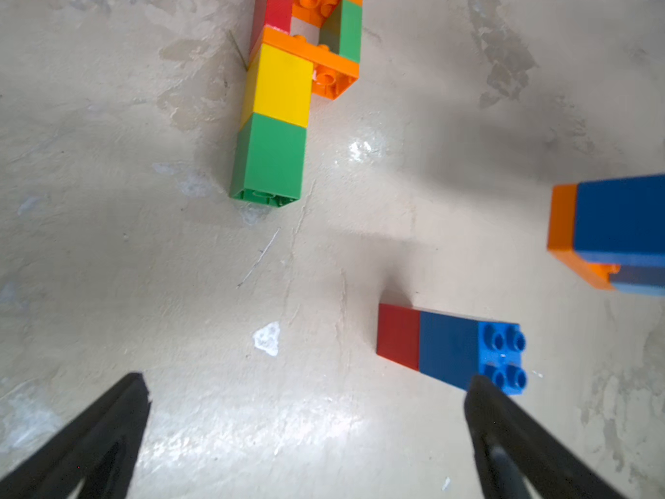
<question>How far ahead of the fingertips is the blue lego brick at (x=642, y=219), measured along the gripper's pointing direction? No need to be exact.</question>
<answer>5 cm</answer>
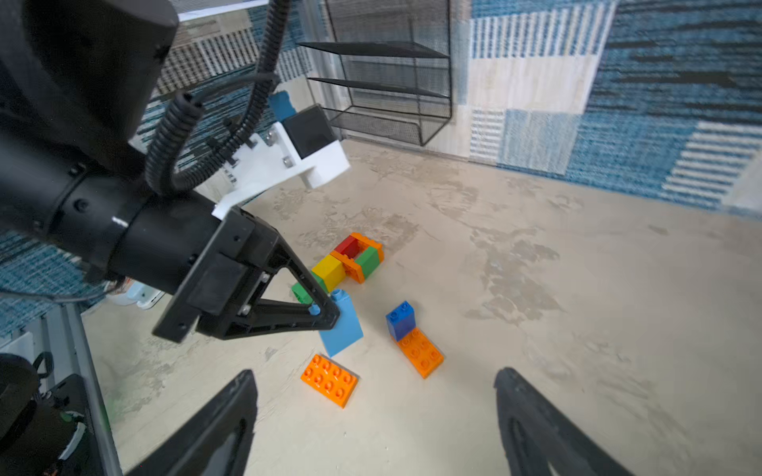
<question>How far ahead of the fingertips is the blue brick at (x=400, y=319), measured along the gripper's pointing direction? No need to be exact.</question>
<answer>18 cm</answer>
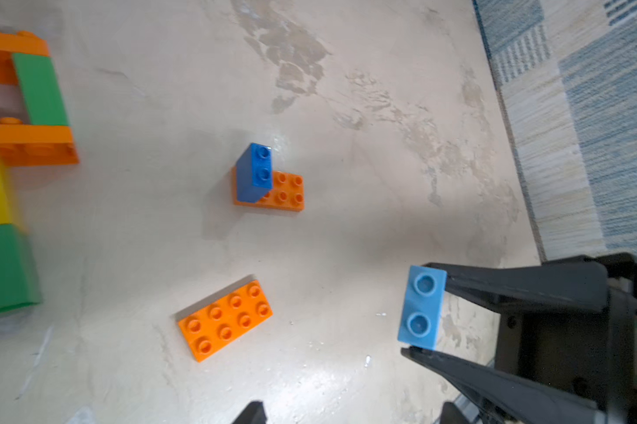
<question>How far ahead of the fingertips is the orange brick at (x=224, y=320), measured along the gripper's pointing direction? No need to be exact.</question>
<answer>12 cm</answer>
